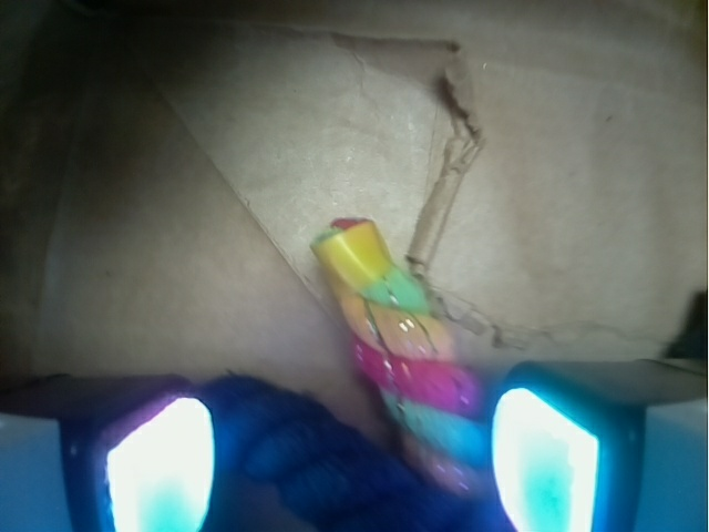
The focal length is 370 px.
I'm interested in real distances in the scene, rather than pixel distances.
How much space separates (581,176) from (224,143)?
0.101 metres

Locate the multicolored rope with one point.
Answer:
(404, 355)

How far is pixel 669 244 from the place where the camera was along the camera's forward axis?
92 mm

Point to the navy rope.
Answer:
[300,459]

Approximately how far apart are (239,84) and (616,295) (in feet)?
0.398

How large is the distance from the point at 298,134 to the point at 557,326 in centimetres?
8.9

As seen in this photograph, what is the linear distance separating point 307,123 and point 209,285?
54 mm

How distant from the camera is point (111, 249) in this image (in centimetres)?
10.1

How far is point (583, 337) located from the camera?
0.308 feet

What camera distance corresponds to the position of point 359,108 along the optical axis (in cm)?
10.5

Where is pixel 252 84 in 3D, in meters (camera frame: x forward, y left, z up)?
(0.105, 0.025, 0.055)

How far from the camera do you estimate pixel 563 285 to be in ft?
0.316

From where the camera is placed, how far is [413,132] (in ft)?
0.337

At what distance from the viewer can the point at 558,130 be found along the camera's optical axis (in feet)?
0.323

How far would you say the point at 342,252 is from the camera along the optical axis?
3.33 inches

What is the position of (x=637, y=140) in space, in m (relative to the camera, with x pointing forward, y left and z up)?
(0.095, -0.085, 0.037)
